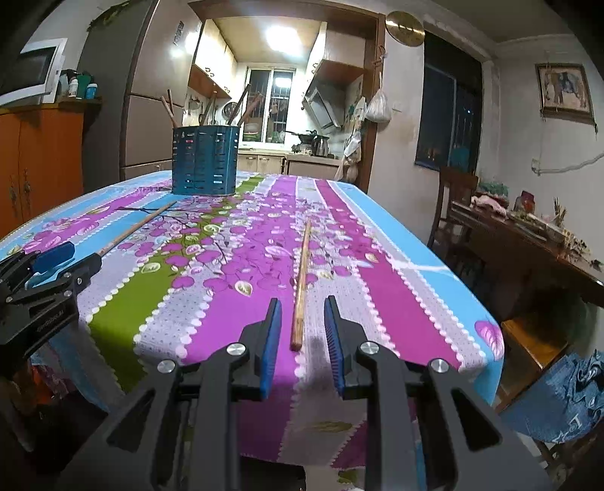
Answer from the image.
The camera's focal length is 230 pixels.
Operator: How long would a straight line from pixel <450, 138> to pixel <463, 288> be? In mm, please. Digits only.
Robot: 2030
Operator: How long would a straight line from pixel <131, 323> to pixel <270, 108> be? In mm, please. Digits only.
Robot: 3905
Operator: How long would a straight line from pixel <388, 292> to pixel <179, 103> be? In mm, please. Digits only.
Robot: 1551
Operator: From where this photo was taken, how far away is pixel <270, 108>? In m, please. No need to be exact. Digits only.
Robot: 3.22
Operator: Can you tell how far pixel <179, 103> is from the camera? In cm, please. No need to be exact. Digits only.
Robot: 108
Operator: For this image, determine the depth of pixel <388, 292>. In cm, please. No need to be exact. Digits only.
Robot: 19
